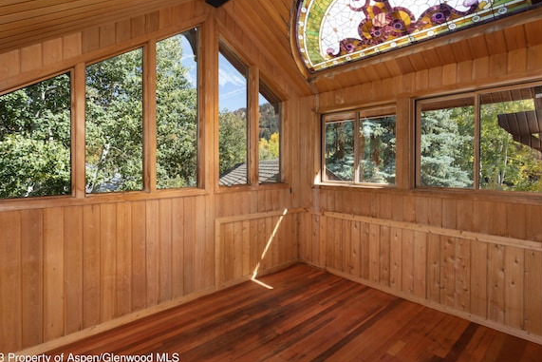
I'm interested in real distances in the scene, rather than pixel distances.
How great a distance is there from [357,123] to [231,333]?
2678mm

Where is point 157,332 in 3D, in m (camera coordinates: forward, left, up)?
(2.63, 0.97, -1.28)

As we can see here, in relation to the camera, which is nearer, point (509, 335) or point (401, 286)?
point (509, 335)

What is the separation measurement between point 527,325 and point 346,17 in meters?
3.11

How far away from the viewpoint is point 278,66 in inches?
154

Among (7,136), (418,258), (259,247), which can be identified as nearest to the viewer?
(7,136)

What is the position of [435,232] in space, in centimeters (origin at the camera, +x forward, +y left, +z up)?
(301, -162, -50)

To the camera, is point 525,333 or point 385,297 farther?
point 385,297

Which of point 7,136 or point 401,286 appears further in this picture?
point 401,286

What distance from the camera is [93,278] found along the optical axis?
8.49 feet

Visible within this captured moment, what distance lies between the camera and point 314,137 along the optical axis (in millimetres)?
4141

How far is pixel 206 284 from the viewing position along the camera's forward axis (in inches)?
132

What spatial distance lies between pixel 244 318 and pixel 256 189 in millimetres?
1524

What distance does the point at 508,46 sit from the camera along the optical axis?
8.11 feet

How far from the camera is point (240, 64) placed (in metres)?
3.70

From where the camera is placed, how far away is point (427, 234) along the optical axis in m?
3.08

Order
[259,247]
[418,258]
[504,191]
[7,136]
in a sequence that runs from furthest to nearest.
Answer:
[259,247] > [418,258] > [504,191] > [7,136]

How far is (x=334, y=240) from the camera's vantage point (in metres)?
3.96

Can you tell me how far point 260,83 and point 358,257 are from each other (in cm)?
250

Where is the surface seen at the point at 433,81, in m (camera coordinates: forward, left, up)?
(2.96, -1.60, 0.98)

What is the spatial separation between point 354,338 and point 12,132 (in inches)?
120

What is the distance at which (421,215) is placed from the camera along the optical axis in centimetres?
312

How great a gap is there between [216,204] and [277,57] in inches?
78.2
